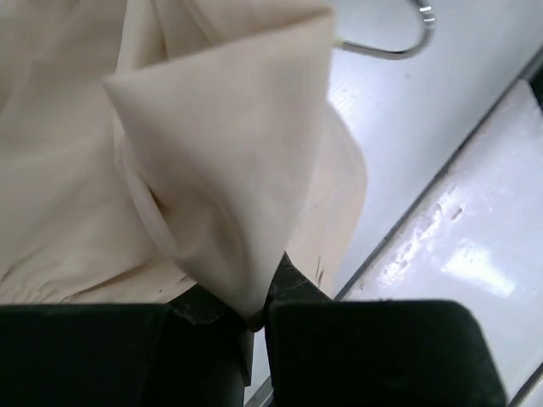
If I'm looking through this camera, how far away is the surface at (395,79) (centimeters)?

34.3 cm.

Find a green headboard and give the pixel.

Not in view.

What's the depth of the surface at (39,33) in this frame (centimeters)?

23.3 cm.

